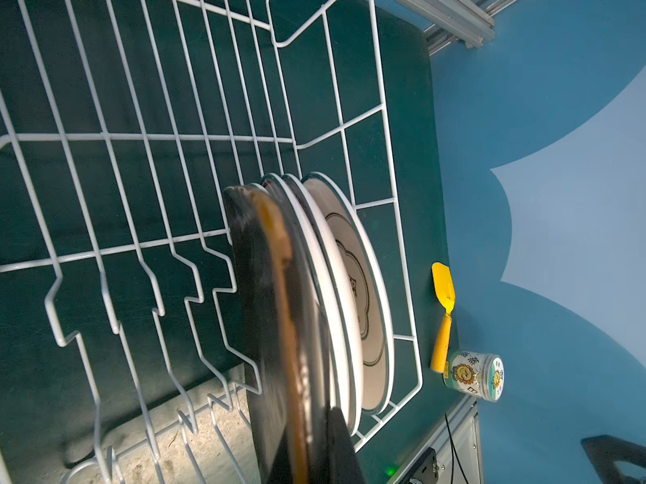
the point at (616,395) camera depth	47.9 centimeters
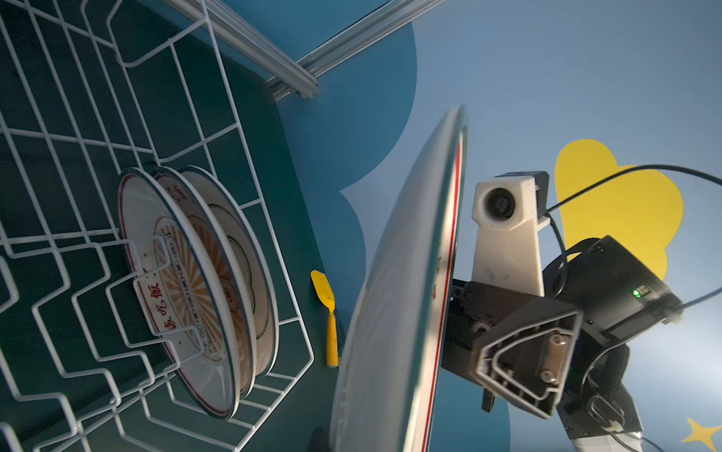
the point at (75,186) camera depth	25.5 centimeters
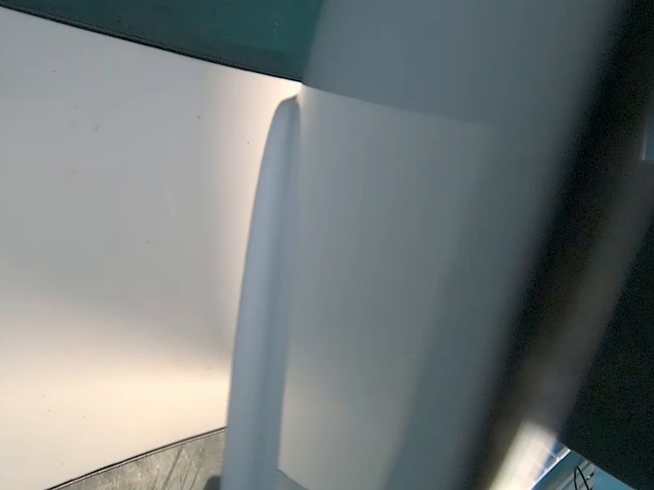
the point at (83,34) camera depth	19.4 centimeters
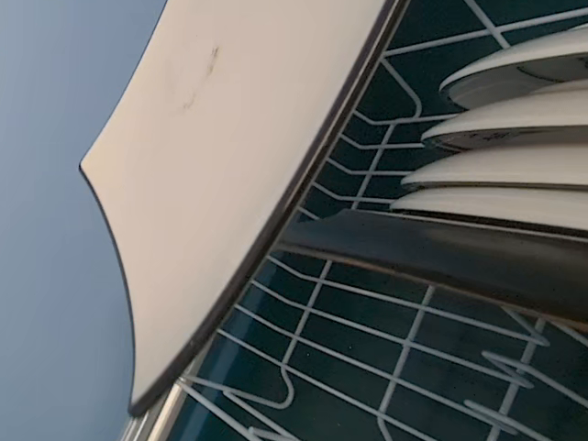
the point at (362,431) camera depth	48.5 centimeters
